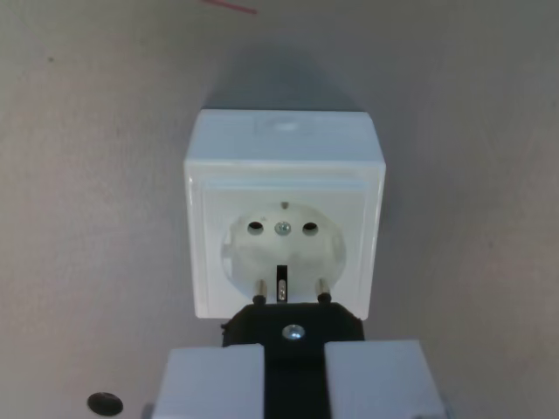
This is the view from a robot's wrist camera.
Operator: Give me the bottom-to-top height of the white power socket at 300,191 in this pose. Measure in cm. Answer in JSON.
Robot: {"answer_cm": 5.0}
